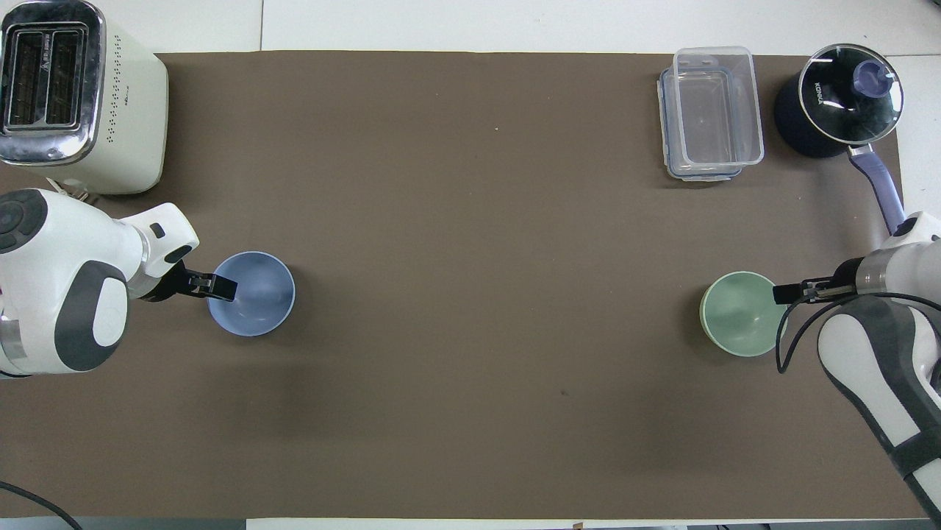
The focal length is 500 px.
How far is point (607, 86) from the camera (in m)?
0.891
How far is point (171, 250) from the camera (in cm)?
60.0
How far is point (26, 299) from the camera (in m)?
0.460
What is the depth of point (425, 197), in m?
0.876
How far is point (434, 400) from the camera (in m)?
0.833
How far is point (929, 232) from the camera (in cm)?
57.6
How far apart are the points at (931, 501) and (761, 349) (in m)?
0.407
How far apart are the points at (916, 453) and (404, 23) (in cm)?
91.3
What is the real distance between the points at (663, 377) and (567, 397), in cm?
16.4
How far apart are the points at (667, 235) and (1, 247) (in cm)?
86.3
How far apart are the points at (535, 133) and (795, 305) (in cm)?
47.7
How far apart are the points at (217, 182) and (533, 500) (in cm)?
75.7
